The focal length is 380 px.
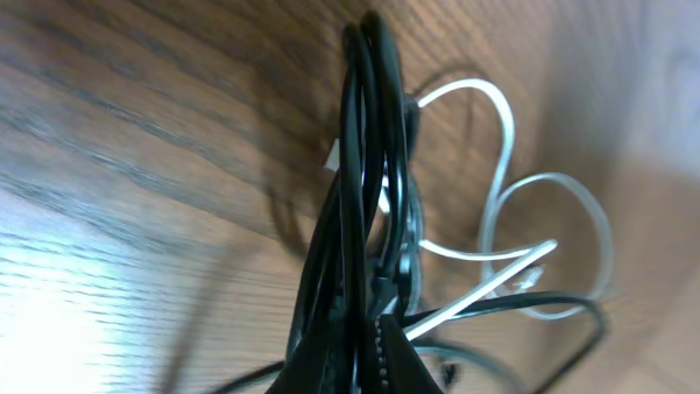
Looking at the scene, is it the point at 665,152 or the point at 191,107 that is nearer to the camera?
the point at 191,107

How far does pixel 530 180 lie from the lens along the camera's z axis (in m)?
0.253

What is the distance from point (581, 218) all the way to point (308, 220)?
27.9 cm

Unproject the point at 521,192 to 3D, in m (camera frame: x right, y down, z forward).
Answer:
(0.116, -0.003, 0.253)

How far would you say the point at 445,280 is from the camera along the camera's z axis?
24.1cm

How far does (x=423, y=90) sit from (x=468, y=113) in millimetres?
37

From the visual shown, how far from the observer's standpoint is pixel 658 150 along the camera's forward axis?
1.234 ft

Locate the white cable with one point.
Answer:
[596, 211]

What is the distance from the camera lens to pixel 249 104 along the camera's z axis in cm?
12.9

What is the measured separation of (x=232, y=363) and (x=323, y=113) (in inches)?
4.59

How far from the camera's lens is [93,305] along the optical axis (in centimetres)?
12.5

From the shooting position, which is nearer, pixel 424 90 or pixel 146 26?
pixel 146 26

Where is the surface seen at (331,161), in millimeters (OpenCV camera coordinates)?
(-8, -15, 156)

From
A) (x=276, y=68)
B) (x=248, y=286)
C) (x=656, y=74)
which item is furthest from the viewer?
(x=656, y=74)

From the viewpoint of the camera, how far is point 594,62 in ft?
0.794

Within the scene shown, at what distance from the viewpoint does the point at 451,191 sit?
20.9 centimetres

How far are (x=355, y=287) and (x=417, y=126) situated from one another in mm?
101

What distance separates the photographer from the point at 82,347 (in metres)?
0.128
